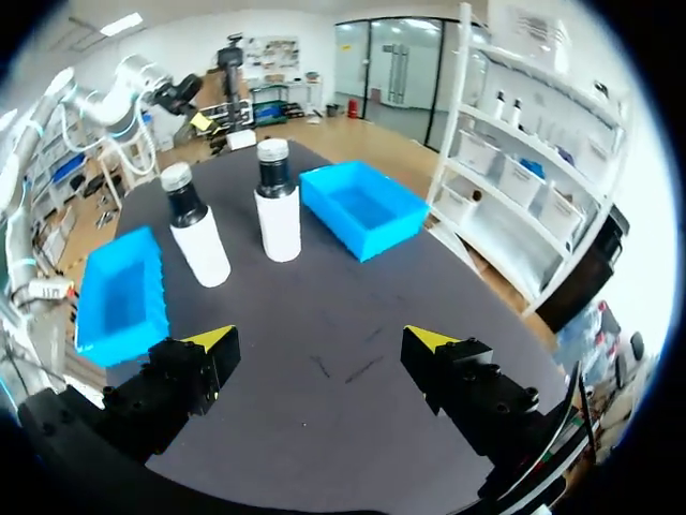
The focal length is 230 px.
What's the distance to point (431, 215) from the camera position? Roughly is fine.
175 cm
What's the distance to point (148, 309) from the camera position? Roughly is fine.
21 cm
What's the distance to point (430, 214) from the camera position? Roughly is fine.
175 cm
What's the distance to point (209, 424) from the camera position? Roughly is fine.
19 cm
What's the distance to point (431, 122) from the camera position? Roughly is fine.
289 cm
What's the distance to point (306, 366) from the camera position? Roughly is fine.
27 cm
